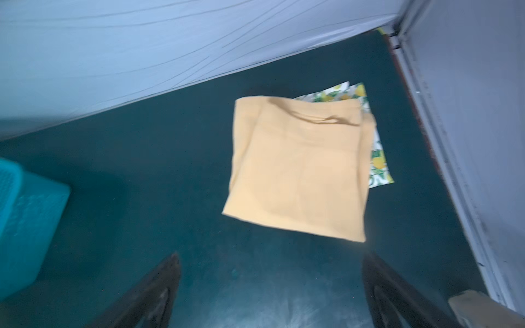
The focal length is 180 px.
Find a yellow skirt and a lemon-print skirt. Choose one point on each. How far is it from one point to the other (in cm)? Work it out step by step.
Yellow skirt: pixel (298, 170), depth ≈ 31.5 cm
Lemon-print skirt: pixel (378, 164), depth ≈ 32.6 cm
Gap across the image ≈ 14.1 cm
Depth gap = 32.6 − 31.5 = 1.1 cm
Straight-line distance = √(gap across the image² + depth gap²) = √(14.1² + 1.1²) = 14.1 cm
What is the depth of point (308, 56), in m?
0.396
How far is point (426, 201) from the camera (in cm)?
30.8
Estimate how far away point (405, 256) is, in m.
0.298
